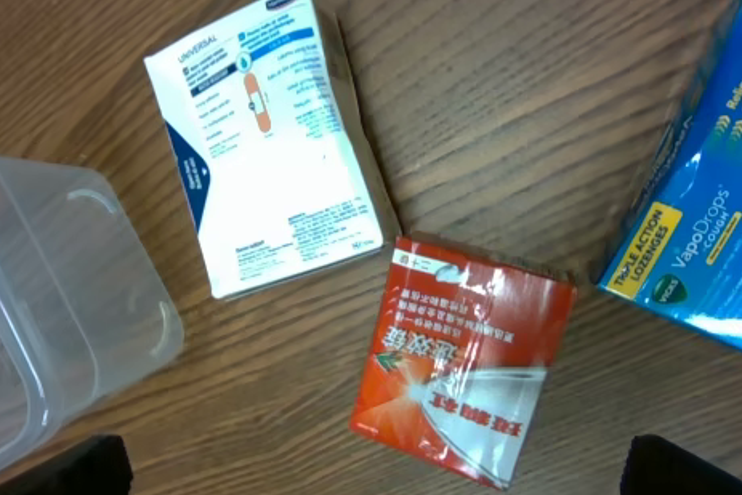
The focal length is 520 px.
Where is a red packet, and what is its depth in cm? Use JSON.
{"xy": [471, 322], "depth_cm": 20.2}
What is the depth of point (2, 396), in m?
0.319
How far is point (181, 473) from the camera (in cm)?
28.9
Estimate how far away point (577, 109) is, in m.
0.210
